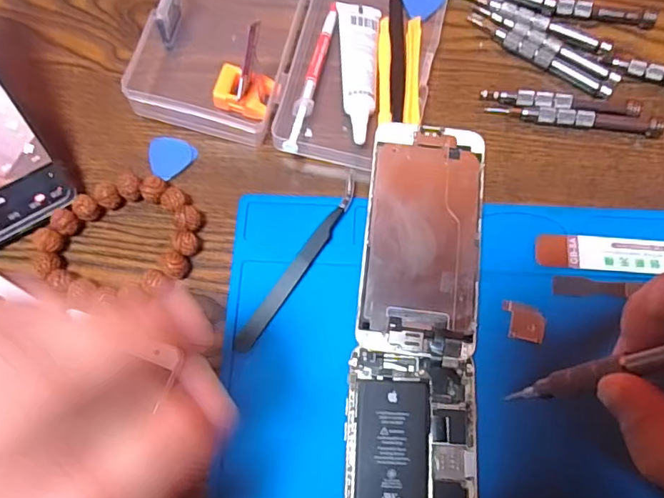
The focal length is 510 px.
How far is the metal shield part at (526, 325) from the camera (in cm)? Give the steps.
Edge pixels: (503, 302), (540, 344)
Physical size across the view ~ 3.1 cm
Apparent size = sqrt((540 - 503)**2 + (344 - 302)**2) = 56 px
Depth = focal length * physical size / apparent size = 510 * 3.1 / 56 = 28.2 cm
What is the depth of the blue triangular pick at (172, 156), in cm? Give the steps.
Edge pixels: (147, 156), (198, 156)
Physical size across the view ~ 3.1 cm
Apparent size = 198 - 147 = 51 px
Depth = focal length * physical size / apparent size = 510 * 3.1 / 51 = 31.0 cm
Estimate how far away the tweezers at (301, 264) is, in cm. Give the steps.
Edge pixels: (354, 188), (235, 352)
Physical size across the view ~ 11.5 cm
Apparent size = sqrt((354 - 235)**2 + (352 - 188)**2) = 203 px
Depth = focal length * physical size / apparent size = 510 * 11.5 / 203 = 28.9 cm
